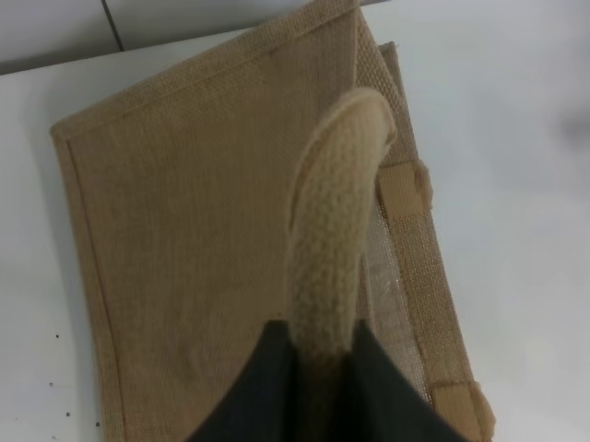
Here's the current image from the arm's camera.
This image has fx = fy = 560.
Q: what is distance of the bag @ x=185, y=229 to the camera
A: approx. 15.9 inches
Q: For this image, determine the depth of pixel x=449, y=123.
A: approx. 16.9 inches
Q: Let me know the depth of pixel x=534, y=215.
A: approx. 16.8 inches
Q: How far off is pixel x=29, y=331 from whoever took this picture?
A: approx. 16.8 inches
Q: Compute the depth of pixel x=77, y=20 in camera coordinates.
A: approx. 17.4 inches
Q: Need depth of pixel x=43, y=192 from the camera.
A: approx. 17.3 inches
